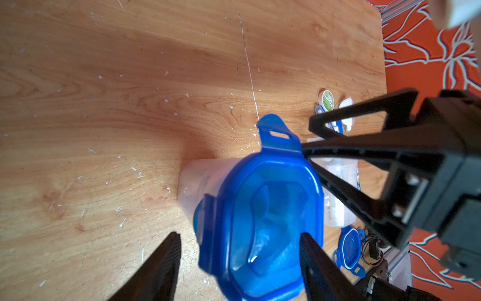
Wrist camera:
Up-down offset from the TCP line to the lid seen at column 229, row 233, per the wrist camera? In the tool frame, the lid seen at column 229, row 233's up/down displacement from the approach line is 0.5 centimetres up.
What's the lateral misalignment of the lid seen at column 229, row 233 relative to the jaws? The lateral shift required before the jaws line up with the lid seen at column 229, row 233 is 0.7 centimetres left.
